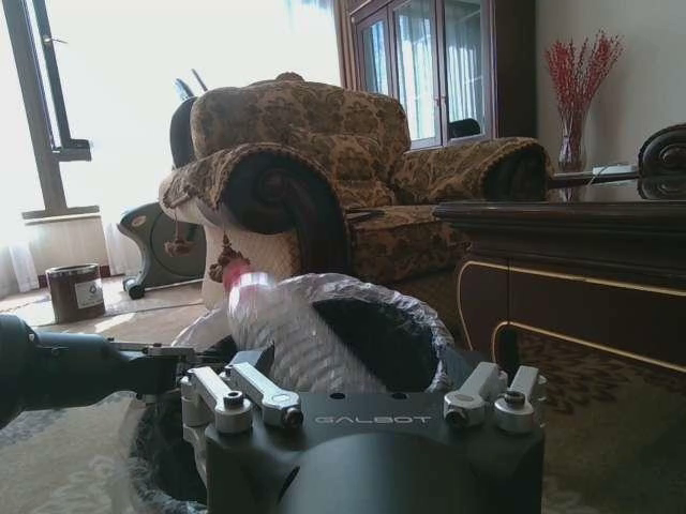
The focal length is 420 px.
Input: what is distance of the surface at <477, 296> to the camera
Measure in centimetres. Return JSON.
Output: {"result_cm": 75.4}
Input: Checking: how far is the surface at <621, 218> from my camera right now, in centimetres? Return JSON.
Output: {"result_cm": 49.6}
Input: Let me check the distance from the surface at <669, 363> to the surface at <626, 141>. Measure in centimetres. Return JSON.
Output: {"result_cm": 243.1}
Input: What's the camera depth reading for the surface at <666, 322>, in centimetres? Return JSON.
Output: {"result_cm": 50.0}
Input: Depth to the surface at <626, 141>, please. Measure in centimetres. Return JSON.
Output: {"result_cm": 241.5}
